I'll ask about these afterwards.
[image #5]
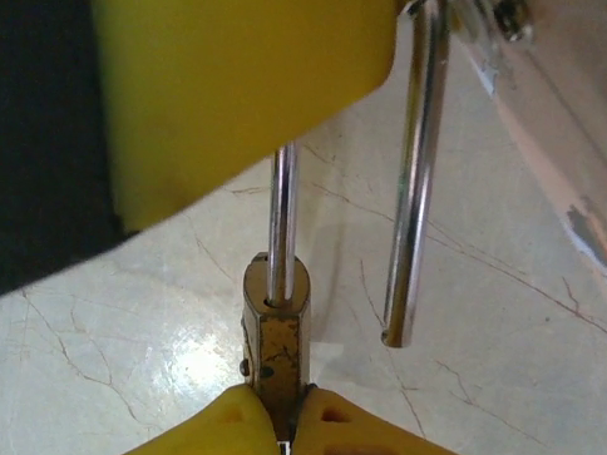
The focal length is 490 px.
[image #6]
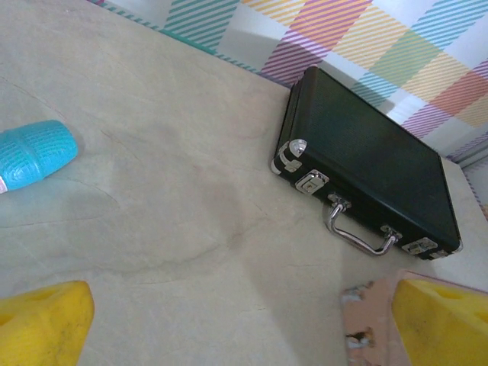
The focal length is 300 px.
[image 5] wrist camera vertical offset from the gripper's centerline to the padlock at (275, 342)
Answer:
16 millimeters up
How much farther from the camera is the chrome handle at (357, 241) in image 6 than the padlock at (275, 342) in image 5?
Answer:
312 millimeters
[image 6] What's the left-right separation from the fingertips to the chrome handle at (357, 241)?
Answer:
158 millimeters to the right
